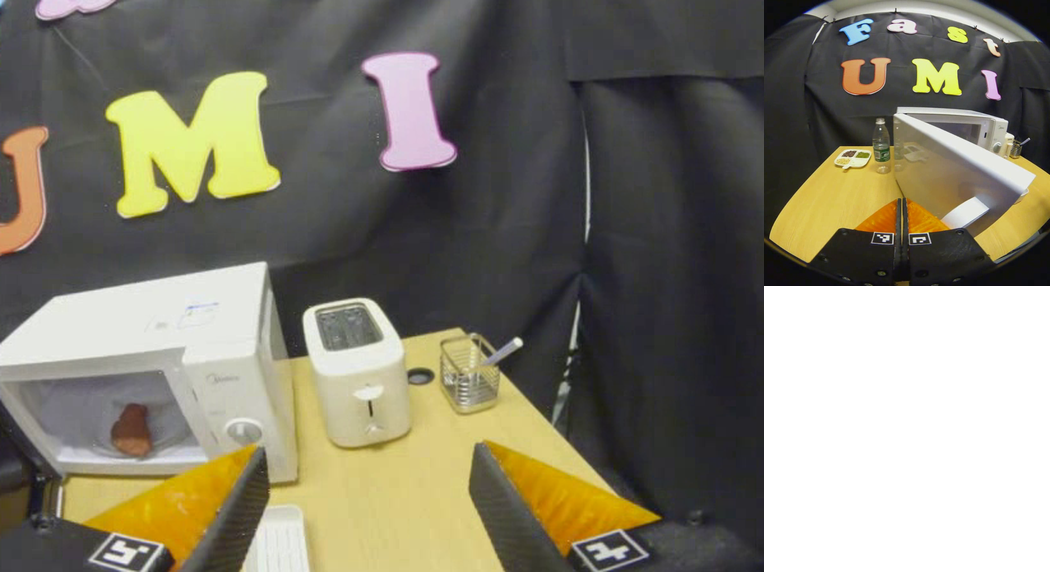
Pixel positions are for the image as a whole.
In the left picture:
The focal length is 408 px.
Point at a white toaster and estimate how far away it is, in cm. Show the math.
Position in the image: (361, 371)
Edge pixels: (314, 381), (405, 363)
Span in the image = sqrt((405 - 314)^2 + (381 - 363)^2) = 93 px
Real span: about 11.9 cm
Depth = focal length * real span / span in the image = 408 * 11.9 / 93 = 52.2 cm
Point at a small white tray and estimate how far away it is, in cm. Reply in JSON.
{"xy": [278, 554], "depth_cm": 36.2}
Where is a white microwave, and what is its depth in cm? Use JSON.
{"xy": [196, 335], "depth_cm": 42.0}
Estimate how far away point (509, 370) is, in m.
1.109
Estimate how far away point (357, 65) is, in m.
0.755
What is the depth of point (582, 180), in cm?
90.2
